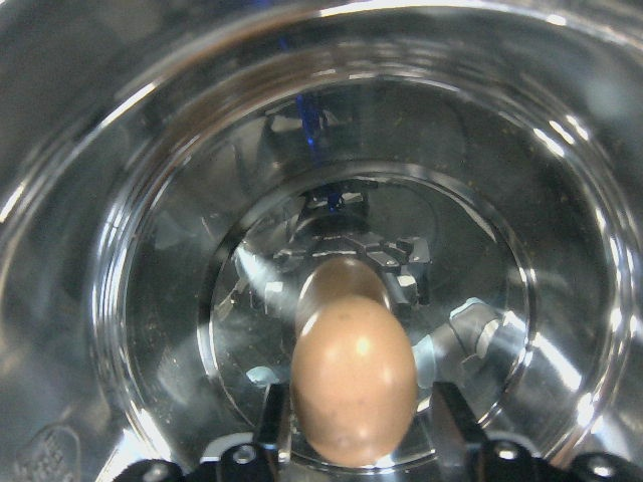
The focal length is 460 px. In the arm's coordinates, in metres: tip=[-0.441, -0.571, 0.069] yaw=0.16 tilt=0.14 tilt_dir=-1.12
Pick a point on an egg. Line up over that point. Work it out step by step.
Egg: at (354, 377)
Where the gripper would land: (360, 409)
Error right in the image ≈ -0.005 m
Error up in the image ≈ 0.027 m
Image right, in the arm's axes = (cos(yaw), sin(yaw)) = (cos(0.16), sin(0.16)) = (0.987, 0.159)
Image up, in the arm's axes = (-sin(yaw), cos(yaw)) = (-0.159, 0.987)
Move = error right · image right + error up · image up = -0.005 · (0.987, 0.159) + 0.027 · (-0.159, 0.987) = (-0.009, 0.026) m
Goal = tip + move = (-0.441, -0.571) + (-0.009, 0.026) = (-0.450, -0.545) m
Length of the move = √((-0.009)² + 0.026²) = 0.028 m
Lined up before moving (within 0.02 m)? 0.028 ≥ 0.02, so no
